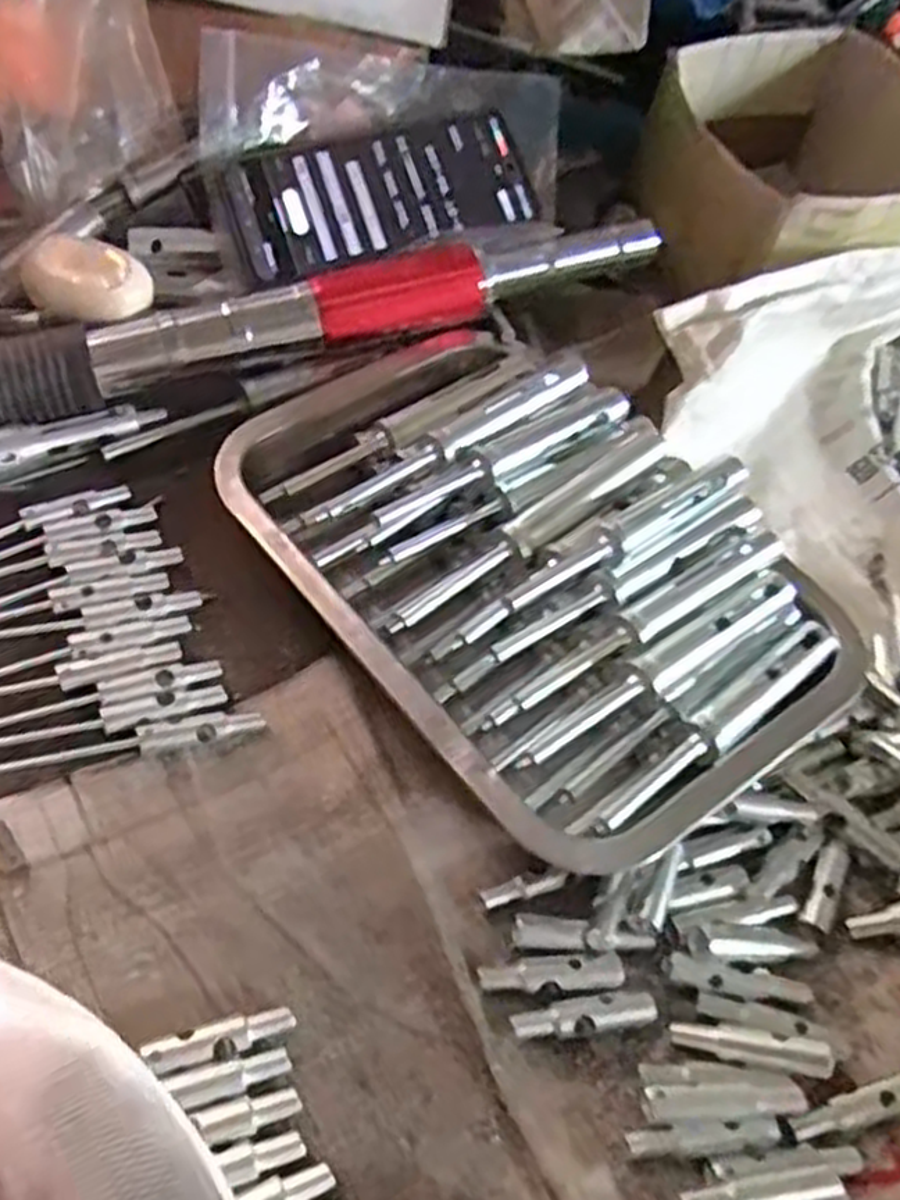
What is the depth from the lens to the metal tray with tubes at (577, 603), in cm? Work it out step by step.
Edge pixels: (365, 366), (733, 800)
Physical size parallel to the image plane ~ 24.5 cm
Apparent size = sqrt((733 - 365)**2 + (800 - 366)**2) = 569 px
Focal length ~ 1000 px
Depth = focal length * physical size / apparent size = 1000 * 24.5 / 569 = 43.1 cm
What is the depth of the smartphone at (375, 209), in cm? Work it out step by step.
Edge pixels: (223, 229), (521, 154)
Physical size parallel to the image plane ~ 16.2 cm
Apparent size = sqrt((521 - 223)**2 + (229 - 154)**2) = 307 px
Depth = focal length * physical size / apparent size = 1000 * 16.2 / 307 = 52.8 cm
